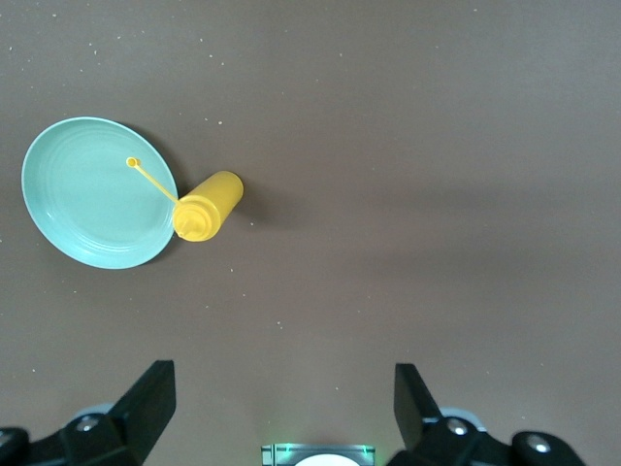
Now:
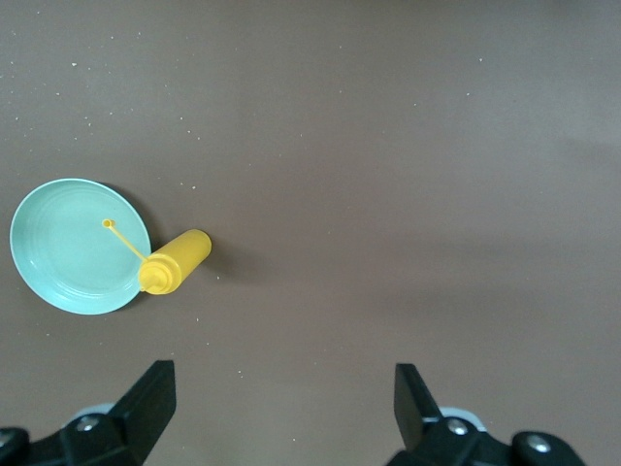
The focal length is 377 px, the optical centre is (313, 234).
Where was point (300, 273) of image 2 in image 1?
[342, 215]
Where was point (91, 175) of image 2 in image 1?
[104, 113]
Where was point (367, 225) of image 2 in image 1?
[416, 159]
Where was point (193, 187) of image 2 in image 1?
[219, 123]
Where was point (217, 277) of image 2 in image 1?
[251, 223]
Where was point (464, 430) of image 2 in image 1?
on the gripper
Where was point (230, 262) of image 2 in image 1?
[264, 206]
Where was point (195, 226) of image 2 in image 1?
[224, 168]
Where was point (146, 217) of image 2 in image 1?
[169, 159]
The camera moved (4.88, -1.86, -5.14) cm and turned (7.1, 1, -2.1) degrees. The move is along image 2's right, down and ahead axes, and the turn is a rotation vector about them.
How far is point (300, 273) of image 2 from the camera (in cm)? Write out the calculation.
Match in image 1: (342, 215)
Lens distortion: small
Corrected for the turn = (342, 215) rotated by (-7.1, -1, 2.1) degrees = (335, 263)
Parallax in x = 335 - 300 = 35 px
Pixels from centre = 335 - 313 = 22 px
Depth = (focal length · move right - pixels from centre · move ahead) / parallax = (377 · 4.88 - 22 · (-5.14)) / 35 = (1839.76 - (-113.08)) / 35 = 1952.84 / 35 = 55.8 cm
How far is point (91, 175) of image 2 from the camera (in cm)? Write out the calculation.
Match in image 1: (104, 113)
Lens distortion: small
Corrected for the turn = (104, 113) rotated by (-7.1, -1, 2.1) degrees = (106, 154)
Parallax in y = 154 - 175 = -21 px
Pixels from centre = 154 - 234 = -80 px
Depth = (focal length · move down - pixels from centre · move ahead) / parallax = (377 · (-1.86) - (-80) · (-5.14)) / (-21) = (-701.22 - 411.2) / (-21) = -1112.42 / (-21) = 53.0 cm
